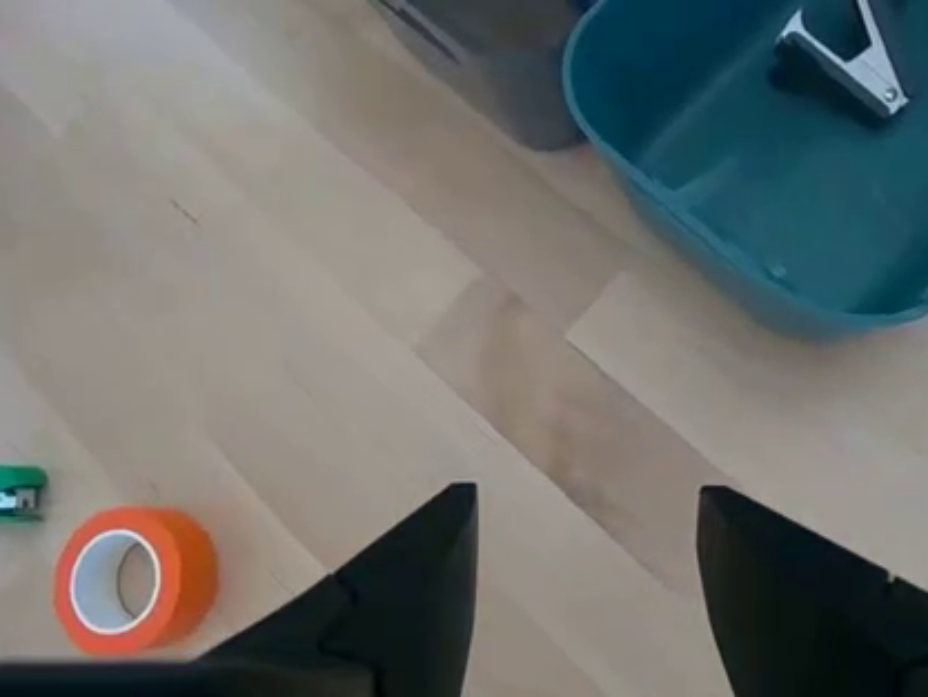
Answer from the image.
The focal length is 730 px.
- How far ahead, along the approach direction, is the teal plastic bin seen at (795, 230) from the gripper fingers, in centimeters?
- It's 19.8 cm.
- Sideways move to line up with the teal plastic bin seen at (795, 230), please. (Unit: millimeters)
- Probably 97 mm right.
